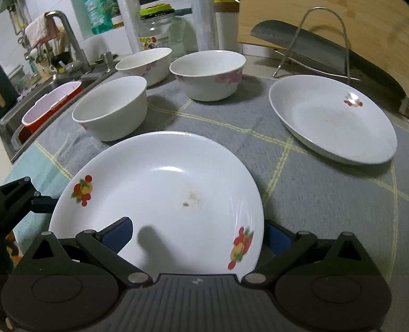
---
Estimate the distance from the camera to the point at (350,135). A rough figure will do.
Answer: about 202 millimeters
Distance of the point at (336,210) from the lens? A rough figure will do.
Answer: about 148 millimeters
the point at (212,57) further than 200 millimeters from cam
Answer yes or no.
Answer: yes
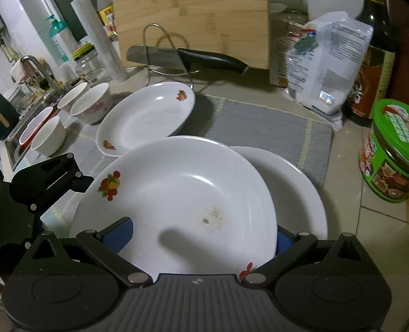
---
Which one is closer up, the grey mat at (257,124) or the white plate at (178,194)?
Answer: the white plate
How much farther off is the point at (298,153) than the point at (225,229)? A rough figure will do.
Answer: about 85 millimeters
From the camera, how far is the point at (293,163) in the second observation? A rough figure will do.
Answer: about 220 millimeters
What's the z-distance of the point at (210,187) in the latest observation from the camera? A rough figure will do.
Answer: about 161 millimeters
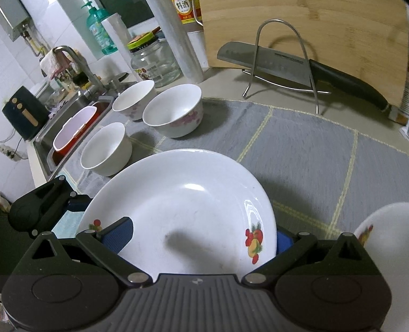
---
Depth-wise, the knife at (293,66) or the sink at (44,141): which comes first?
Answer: the knife
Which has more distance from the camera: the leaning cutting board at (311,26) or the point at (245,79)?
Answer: the point at (245,79)
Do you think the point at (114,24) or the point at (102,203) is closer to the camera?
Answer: the point at (102,203)
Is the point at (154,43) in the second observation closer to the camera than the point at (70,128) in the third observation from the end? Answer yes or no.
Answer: no
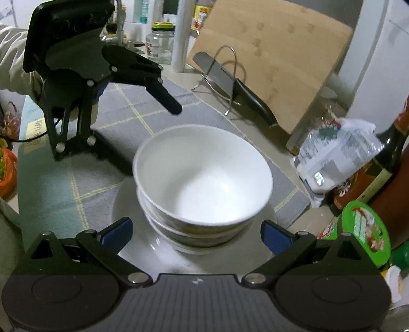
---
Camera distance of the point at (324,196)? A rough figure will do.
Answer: about 290 millimeters
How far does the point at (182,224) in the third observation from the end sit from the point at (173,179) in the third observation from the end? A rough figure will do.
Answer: about 42 millimeters
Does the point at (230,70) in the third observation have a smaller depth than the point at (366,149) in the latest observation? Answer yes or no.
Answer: no
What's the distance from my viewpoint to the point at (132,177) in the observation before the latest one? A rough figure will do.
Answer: about 176 millimeters
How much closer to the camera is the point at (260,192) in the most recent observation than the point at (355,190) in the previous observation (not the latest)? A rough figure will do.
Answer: 41 millimeters
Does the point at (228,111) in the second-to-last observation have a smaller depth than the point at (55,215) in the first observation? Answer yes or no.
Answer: no
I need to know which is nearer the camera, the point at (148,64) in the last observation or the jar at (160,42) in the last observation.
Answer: the point at (148,64) in the last observation
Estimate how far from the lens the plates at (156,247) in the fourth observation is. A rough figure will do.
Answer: about 208 millimeters
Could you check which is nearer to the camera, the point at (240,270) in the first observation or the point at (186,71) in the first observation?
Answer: the point at (240,270) in the first observation
